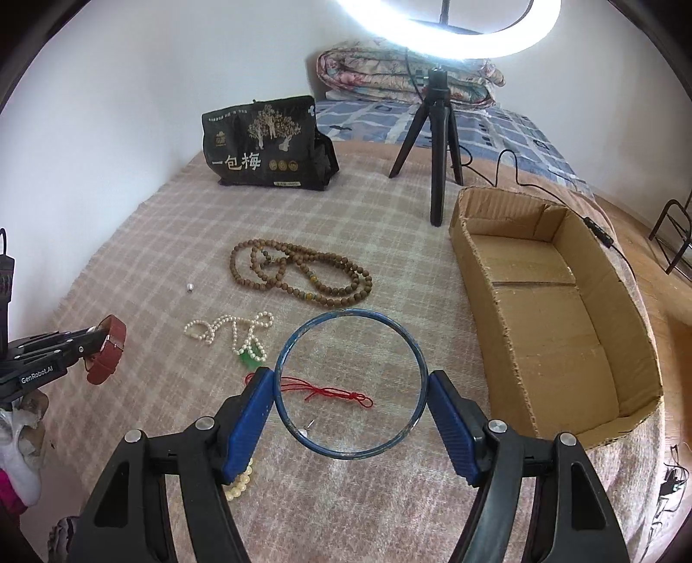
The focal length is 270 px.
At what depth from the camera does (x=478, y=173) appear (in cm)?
37.8

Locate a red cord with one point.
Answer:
(337, 390)

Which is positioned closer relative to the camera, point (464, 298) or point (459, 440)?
point (459, 440)

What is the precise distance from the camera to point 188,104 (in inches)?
17.31

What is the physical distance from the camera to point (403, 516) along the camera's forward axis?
5.28 inches

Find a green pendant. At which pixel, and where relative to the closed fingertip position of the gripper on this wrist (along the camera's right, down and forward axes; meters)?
[249,361], offset (-0.084, 0.015, 0.083)

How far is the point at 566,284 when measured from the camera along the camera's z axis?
230 millimetres

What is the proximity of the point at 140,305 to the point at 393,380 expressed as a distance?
0.309m

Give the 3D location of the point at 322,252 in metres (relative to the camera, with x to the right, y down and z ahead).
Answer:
(-0.027, -0.053, 0.288)

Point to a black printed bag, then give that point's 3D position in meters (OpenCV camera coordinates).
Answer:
(264, 145), at (-0.128, -0.239, 0.347)

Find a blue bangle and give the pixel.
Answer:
[407, 338]

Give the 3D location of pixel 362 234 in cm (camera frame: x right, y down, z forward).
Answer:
(1.7, -7.7, 30.1)

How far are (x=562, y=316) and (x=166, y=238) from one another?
20.98 inches

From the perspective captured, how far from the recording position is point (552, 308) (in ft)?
0.706

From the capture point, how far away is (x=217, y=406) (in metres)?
0.191

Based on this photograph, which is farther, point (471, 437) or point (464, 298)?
point (464, 298)

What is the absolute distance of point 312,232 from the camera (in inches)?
12.19

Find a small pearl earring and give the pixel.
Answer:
[304, 432]

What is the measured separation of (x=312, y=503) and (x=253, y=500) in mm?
44

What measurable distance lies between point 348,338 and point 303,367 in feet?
0.147

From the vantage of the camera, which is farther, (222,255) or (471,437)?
(222,255)

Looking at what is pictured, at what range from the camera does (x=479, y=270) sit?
18.2 cm

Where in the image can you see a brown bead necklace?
(303,273)
